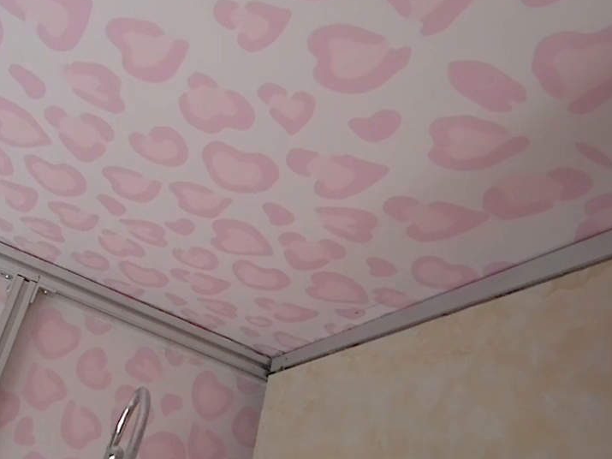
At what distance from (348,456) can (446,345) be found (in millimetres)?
159

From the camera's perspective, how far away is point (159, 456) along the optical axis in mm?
813

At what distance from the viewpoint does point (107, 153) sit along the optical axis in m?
0.550

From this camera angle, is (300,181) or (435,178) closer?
(435,178)

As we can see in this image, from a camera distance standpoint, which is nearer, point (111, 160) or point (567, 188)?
point (567, 188)

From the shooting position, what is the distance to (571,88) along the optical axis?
16.20 inches

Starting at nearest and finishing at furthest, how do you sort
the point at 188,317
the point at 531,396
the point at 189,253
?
the point at 531,396, the point at 189,253, the point at 188,317

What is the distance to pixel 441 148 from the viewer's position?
0.472 metres

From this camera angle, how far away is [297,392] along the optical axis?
779 mm

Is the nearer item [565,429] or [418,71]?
[418,71]

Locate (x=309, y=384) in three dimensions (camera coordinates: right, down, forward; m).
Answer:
(-0.002, 0.192, 0.761)

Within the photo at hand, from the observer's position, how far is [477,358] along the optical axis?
54.5 centimetres

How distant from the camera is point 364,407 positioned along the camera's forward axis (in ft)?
2.122

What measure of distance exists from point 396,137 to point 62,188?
14.57 inches

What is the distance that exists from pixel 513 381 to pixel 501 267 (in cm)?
11.8

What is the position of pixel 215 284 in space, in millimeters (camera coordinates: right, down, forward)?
(-123, 69, 742)

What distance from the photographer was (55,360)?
77.3cm

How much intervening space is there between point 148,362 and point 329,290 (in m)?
0.334

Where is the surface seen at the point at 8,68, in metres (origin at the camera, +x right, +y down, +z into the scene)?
(-0.264, -0.134, 0.475)

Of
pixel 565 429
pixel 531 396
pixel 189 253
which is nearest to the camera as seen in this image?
pixel 565 429

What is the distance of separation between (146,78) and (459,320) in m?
0.353

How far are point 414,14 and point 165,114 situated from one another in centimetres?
21.5

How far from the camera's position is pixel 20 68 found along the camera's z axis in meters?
0.473
